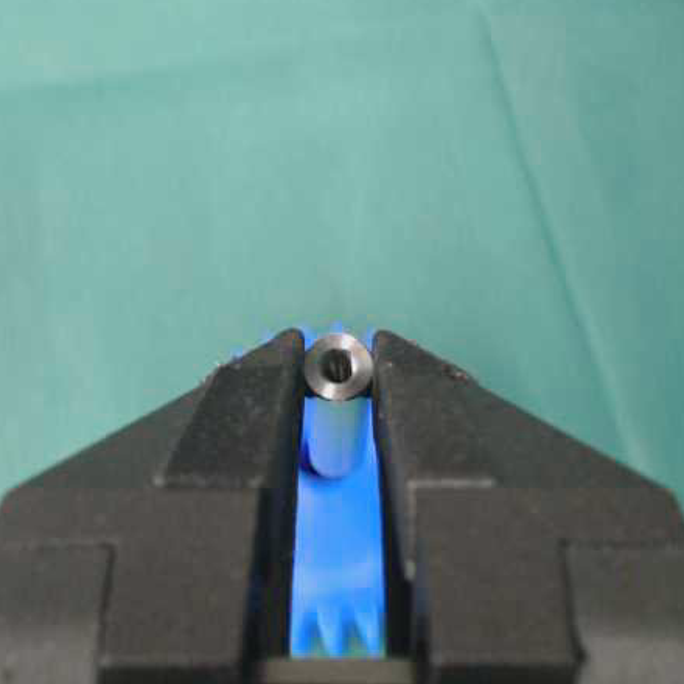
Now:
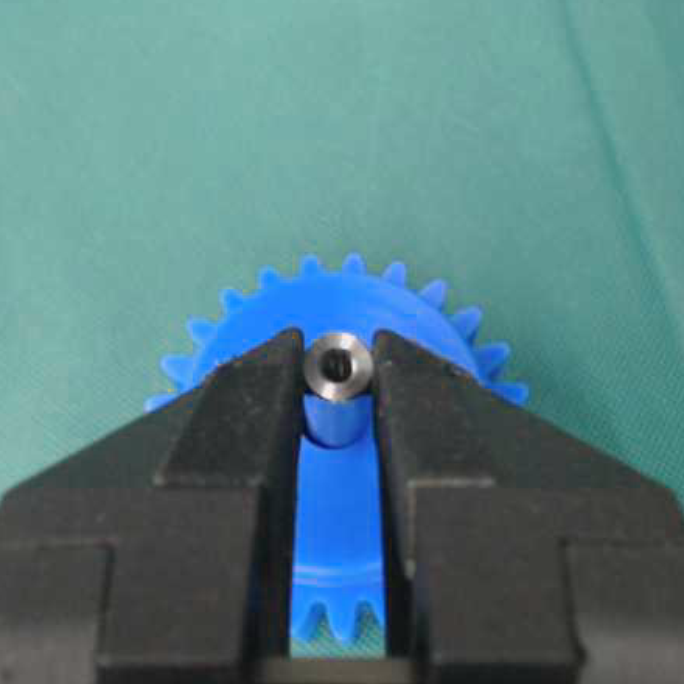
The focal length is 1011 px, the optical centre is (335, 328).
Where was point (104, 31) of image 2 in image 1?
[133, 143]
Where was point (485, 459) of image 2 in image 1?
on the gripper
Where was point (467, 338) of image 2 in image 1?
hidden
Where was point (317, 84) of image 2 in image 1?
[309, 186]
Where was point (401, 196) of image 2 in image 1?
[378, 279]
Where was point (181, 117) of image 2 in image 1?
[196, 214]
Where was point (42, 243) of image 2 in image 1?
[81, 319]
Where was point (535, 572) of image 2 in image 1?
on the gripper
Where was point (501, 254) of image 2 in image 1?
[460, 326]
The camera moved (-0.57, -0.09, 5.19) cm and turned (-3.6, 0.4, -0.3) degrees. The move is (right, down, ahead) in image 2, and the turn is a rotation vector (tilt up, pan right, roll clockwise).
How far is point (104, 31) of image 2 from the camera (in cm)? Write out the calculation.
Same point in image 1: (133, 143)
Lens distortion: small
Corrected for the turn = (133, 143) rotated by (3.6, -0.4, 0.3) degrees = (124, 75)
Parallax in y = 75 - 31 = 44 px
Pixels from centre = 75 - 328 = -253 px
Depth = (focal length * move down - pixels from centre * move ahead) / parallax = (1011 * (-0.09) - (-253) * 5.19) / 44 = (-90.99 - (-1313.07)) / 44 = 1222.08 / 44 = 27.8 cm
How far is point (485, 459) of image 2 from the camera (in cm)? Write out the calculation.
Same point in image 1: it moves with the camera, so can't triangulate
Estimated depth ≈ 10.3 cm
